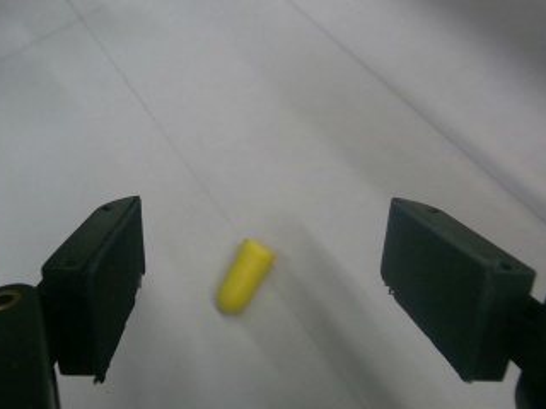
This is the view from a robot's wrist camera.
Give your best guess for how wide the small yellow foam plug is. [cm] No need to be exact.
around 1 cm

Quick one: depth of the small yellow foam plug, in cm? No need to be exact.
around 12 cm

